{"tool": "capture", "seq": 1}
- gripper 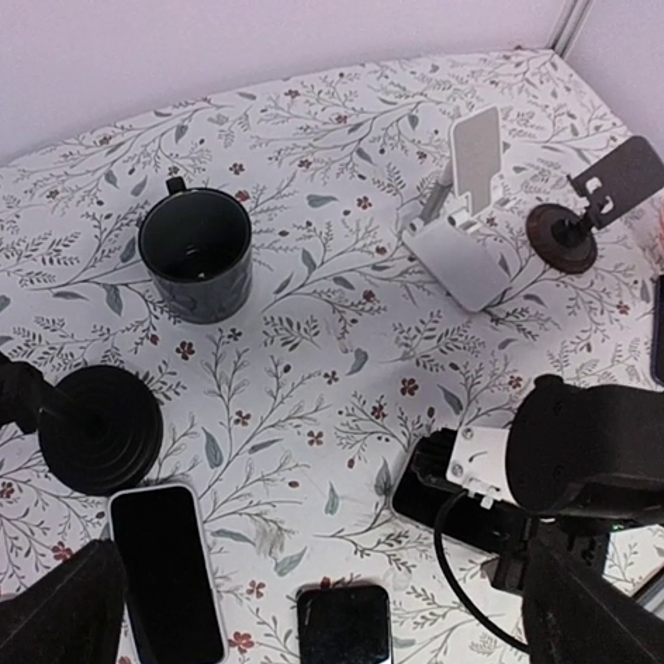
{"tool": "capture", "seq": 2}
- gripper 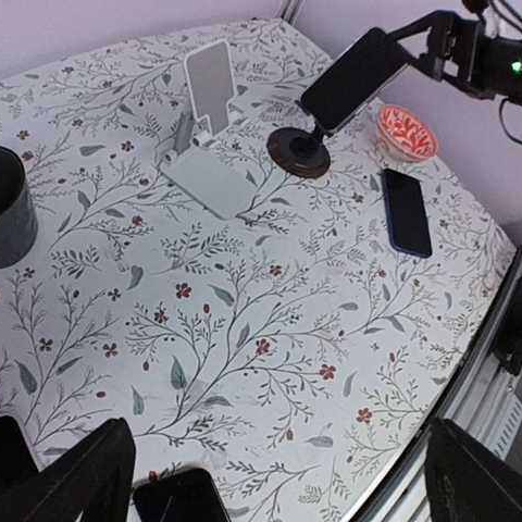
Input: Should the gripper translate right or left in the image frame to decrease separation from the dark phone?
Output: right
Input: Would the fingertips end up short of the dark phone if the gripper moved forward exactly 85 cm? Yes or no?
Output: no
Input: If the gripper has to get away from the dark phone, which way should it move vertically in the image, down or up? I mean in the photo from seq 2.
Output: down
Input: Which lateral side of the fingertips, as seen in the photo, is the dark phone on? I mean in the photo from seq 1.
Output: right
